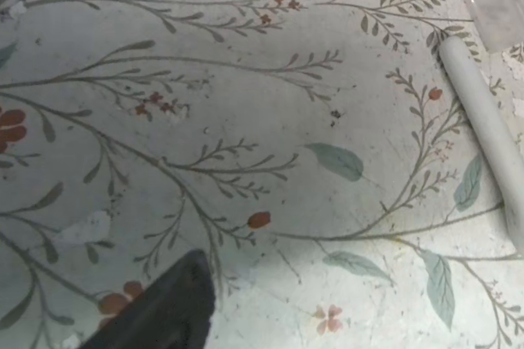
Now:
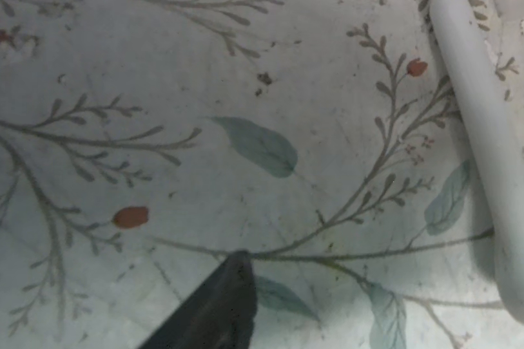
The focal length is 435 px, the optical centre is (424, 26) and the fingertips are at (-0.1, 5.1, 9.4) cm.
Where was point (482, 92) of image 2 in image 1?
[482, 105]
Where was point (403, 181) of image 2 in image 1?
[436, 174]
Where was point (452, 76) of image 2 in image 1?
[460, 96]
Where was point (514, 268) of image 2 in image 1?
[521, 229]
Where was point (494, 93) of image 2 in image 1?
[490, 104]
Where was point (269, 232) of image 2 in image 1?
[350, 221]
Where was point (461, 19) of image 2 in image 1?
[461, 56]
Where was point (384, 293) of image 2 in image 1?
[433, 256]
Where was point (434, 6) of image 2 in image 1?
[442, 50]
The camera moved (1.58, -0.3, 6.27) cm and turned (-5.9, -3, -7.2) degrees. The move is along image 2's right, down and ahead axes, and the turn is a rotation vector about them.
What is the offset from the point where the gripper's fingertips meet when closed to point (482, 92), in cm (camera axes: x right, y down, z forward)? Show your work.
Match in image 1: (482, 105)
Lens distortion: small, but non-square pixels can throw off triangulation
Depth by eye ≈ 13.3 cm
Right of the camera = (x − centre x) × depth ÷ focal length = (482 − 424) × 13.3 ÷ 435 = 1.8 cm
Down from the camera = (y − centre y) × depth ÷ focal length = (92 − 26) × 13.3 ÷ 435 = 2.0 cm
From the fingertips = (right, down, depth) − fingertips = (1.8, 2.0, 13.3) − (-0.1, 5.1, 9.4) = (1.9, -3.1, 3.9) cm
Between the fingers? no
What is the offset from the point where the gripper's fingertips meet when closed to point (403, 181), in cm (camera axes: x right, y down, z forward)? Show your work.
Match in image 1: (436, 174)
Lens distortion: small, but non-square pixels can throw off triangulation
Depth by eye ≈ 13.7 cm
Right of the camera ≈ -0.7 cm
Down from the camera ≈ 4.6 cm
From the fingertips = (right, down, depth) − fingertips = (-0.7, 4.6, 13.7) − (-0.1, 5.1, 9.4) = (-0.6, -0.5, 4.3) cm
Between the fingers? no
